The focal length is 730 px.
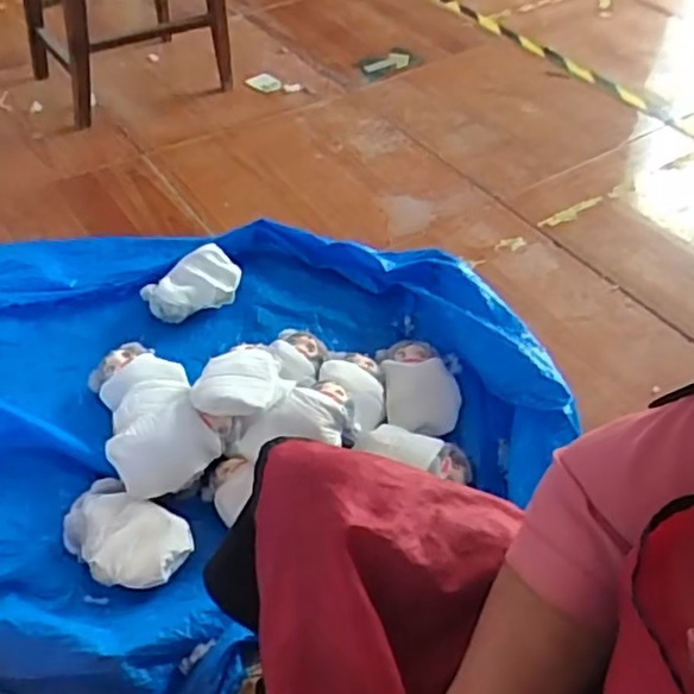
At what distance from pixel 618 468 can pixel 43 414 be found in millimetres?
949

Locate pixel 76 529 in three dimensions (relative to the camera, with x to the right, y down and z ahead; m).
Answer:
(-0.364, 0.245, 0.976)

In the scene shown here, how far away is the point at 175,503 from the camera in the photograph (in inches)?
41.29

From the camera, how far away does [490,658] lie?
41.1 centimetres

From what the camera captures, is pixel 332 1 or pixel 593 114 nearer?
pixel 593 114

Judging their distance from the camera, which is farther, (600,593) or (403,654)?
(403,654)

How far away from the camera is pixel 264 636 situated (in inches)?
21.82

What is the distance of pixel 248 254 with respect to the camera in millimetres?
1441

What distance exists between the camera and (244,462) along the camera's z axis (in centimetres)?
105.6

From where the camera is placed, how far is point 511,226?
1566mm

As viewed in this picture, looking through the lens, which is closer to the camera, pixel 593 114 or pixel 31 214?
pixel 31 214

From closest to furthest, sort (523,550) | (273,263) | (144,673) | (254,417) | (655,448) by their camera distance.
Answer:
(655,448) → (523,550) → (144,673) → (254,417) → (273,263)

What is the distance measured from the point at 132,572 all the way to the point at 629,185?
4.482ft

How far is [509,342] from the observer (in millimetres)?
1131

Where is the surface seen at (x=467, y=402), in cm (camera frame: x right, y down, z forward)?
(19.7, 9.0, 118.7)

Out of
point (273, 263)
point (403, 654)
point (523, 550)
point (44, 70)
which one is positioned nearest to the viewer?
point (523, 550)

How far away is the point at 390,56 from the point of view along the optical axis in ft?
6.886

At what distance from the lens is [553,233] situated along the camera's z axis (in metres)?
1.548

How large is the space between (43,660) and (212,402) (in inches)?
15.00

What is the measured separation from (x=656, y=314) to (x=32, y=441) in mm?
1123

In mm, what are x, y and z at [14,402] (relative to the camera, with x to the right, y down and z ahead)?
(-522, 87, 1139)

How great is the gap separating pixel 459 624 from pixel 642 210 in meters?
1.335

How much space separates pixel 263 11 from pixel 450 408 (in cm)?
165.4
